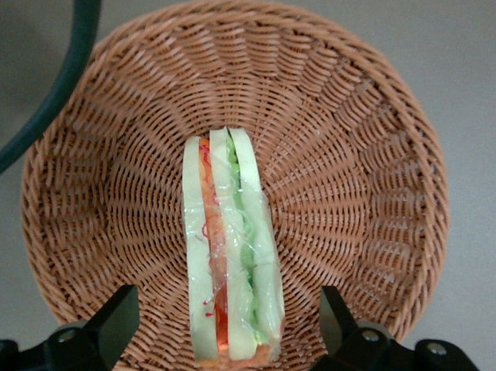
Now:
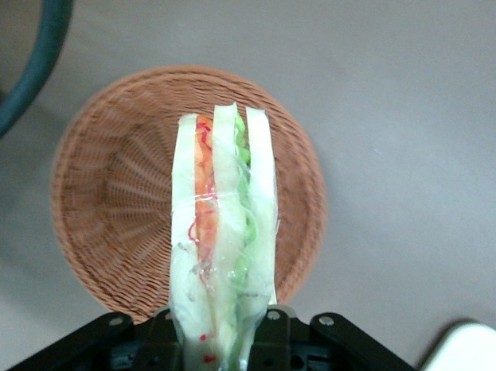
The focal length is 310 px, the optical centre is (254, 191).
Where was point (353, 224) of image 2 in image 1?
[444, 280]
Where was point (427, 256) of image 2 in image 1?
out of view
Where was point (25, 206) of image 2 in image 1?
out of view
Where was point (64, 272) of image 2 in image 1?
[24, 275]
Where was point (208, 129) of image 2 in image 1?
moved
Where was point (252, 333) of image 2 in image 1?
moved
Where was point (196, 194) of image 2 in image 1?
moved
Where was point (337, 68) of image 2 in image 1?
[474, 64]
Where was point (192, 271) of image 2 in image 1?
moved
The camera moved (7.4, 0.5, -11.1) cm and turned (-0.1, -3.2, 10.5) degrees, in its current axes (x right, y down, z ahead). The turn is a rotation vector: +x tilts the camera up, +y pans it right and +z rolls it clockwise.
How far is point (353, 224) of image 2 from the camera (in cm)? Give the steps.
Match in image 1: (444, 280)
Lens distortion: small
Without the rotation = (444, 280) rotated by (0.1, 3.2, -10.5) degrees = (482, 244)
Parallax in x = 482 - 353 = 129 px
Pixels from centre = 482 - 254 = 228 px
Depth = (focal length * move right - pixels from centre * move ahead) / parallax = (310 * 7.4 - 228 * (-11.1)) / 129 = (2294 - (-2530.8)) / 129 = 4824.8 / 129 = 37.4 cm
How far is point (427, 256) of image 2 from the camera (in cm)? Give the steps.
Match in image 1: out of view, so can't triangulate
Depth: about 37.0 cm
